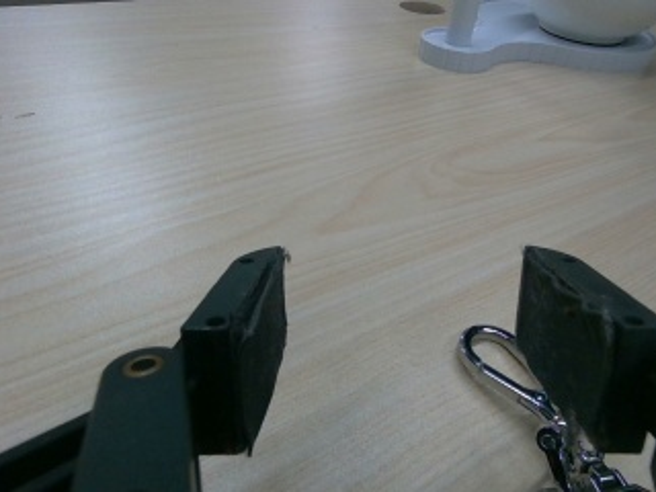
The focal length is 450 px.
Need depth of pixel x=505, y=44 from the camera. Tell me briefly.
Along the camera's viewing axis, pixel x=505, y=44 is 33.9 cm out.
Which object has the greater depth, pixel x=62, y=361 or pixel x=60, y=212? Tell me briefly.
Between pixel x=62, y=361 and pixel x=60, y=212, the one lying at greater depth is pixel x=60, y=212.
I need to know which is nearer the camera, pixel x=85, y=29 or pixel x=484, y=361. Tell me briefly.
For pixel x=85, y=29 versus pixel x=484, y=361, closer to the camera is pixel x=484, y=361.
